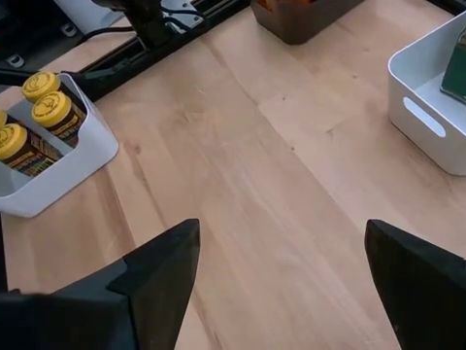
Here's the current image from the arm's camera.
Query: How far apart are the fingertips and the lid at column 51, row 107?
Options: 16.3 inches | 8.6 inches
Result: 16.3 inches
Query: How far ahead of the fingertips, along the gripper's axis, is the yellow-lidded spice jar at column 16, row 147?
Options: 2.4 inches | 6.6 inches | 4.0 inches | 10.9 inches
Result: 10.9 inches
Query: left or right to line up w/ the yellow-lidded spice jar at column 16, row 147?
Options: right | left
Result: left
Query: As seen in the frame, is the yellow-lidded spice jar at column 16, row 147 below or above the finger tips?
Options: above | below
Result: above
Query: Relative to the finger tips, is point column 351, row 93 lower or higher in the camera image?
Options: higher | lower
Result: higher
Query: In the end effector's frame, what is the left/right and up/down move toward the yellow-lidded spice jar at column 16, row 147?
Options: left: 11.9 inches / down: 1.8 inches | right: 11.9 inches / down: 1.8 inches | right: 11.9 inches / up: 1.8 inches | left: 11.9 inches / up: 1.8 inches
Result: left: 11.9 inches / down: 1.8 inches
